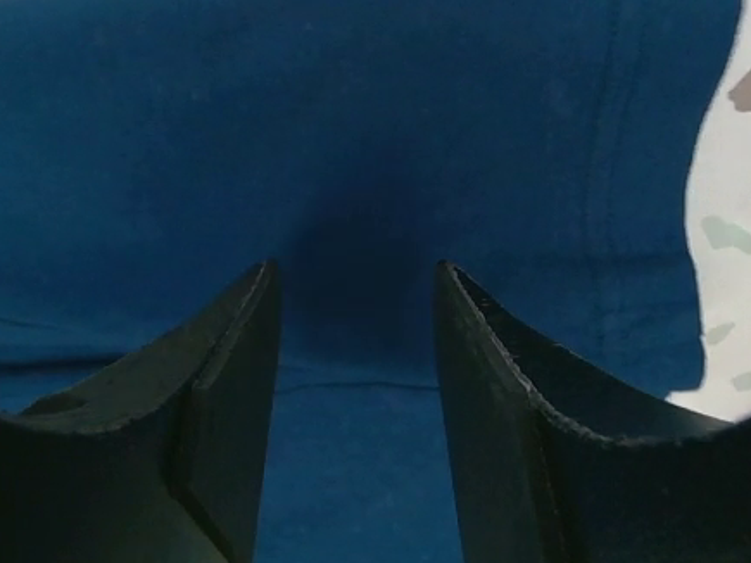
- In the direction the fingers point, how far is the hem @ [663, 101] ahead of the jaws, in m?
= 0.036
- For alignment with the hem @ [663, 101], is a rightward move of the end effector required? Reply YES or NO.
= YES
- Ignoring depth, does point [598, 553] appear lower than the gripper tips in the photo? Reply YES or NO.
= YES
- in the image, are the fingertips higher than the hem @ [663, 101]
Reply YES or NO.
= NO
